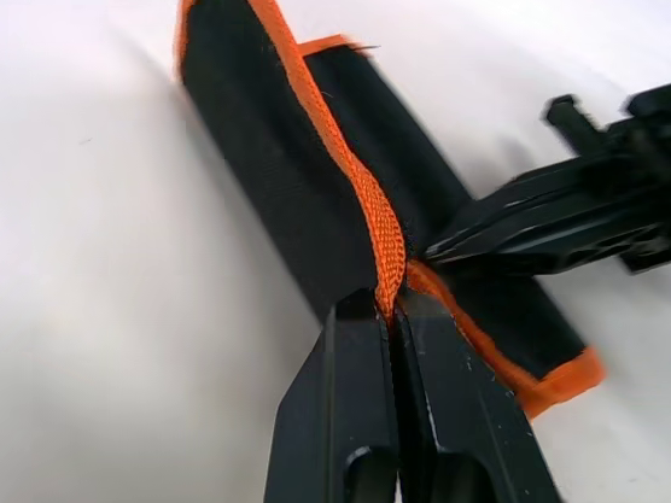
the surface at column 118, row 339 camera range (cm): 14.6
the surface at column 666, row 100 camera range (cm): 14.7
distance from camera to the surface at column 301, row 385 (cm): 6.8
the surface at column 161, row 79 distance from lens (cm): 20.7
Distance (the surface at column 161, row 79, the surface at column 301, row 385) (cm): 18.2
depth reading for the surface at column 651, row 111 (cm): 14.6
